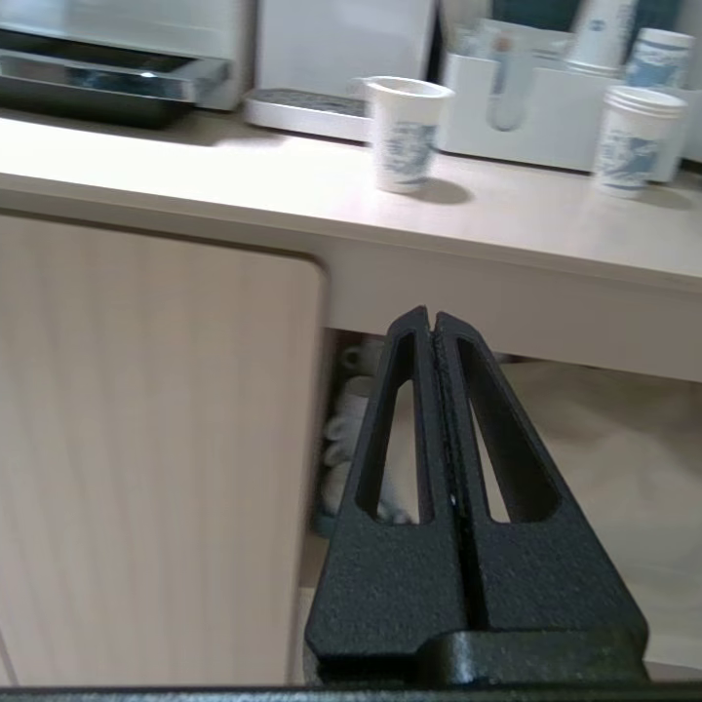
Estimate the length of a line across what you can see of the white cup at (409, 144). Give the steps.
Physical size ≈ 10.3 cm
Opposite edges: (409, 79), (409, 191)
Size in pixels = 191 - 79 = 112 px
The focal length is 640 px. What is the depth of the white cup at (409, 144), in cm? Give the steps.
Distance = focal length × physical size / size in pixels = 640 × 10.3 / 112 = 58.9 cm
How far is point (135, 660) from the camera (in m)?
0.883
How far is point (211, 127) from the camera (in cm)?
68.7
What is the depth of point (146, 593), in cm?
79.4
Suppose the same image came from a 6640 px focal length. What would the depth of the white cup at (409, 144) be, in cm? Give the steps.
Distance = focal length × physical size / size in pixels = 6640 × 10.3 / 112 = 610.6 cm
